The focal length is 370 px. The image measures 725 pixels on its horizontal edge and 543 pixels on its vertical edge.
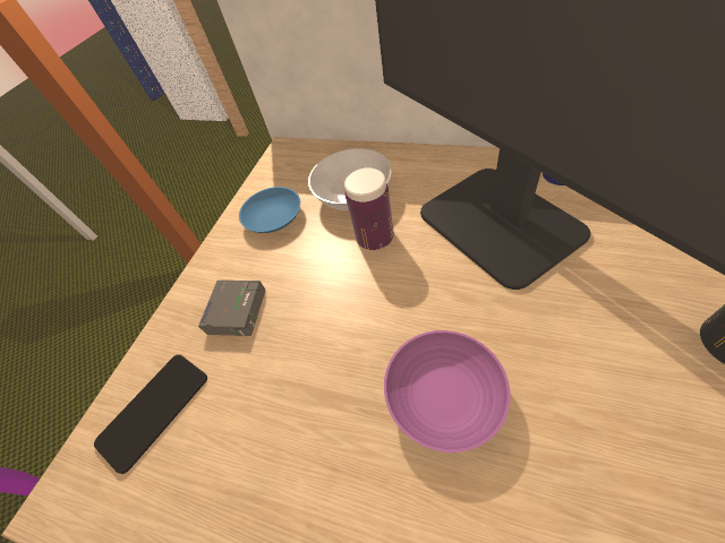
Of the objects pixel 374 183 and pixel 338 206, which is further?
pixel 338 206

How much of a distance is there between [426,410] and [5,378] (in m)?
1.956

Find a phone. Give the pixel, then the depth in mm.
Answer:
[150,413], 489 mm

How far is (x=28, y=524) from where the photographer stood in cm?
43.8

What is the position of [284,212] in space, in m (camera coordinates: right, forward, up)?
(-0.143, 0.689, 0.110)

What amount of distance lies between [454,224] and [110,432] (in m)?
0.564

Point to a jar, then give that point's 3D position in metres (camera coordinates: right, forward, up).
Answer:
(369, 208), at (0.010, 0.528, 0.089)

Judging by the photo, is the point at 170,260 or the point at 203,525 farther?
the point at 170,260

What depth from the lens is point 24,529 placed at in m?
0.435

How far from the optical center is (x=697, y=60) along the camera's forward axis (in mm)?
282

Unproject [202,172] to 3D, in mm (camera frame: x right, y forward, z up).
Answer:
(-964, 2248, 596)

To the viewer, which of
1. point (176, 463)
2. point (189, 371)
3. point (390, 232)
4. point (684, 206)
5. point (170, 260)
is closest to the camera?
point (684, 206)

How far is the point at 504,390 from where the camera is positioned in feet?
1.370

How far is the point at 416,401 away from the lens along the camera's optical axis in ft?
1.480

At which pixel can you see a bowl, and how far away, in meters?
(270, 209), 0.699 meters

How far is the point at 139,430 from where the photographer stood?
47.7 cm

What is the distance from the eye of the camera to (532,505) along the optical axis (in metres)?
0.377

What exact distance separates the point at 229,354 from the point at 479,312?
1.169ft

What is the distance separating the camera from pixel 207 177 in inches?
87.06

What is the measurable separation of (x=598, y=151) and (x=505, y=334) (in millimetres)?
238

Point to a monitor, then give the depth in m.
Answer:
(570, 119), 0.395 m
